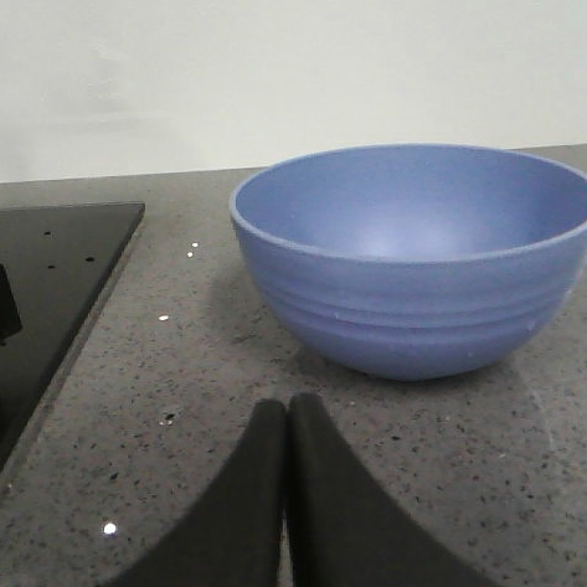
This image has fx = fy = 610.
From the image, the width of the blue bowl is estimated at 12.1 centimeters.
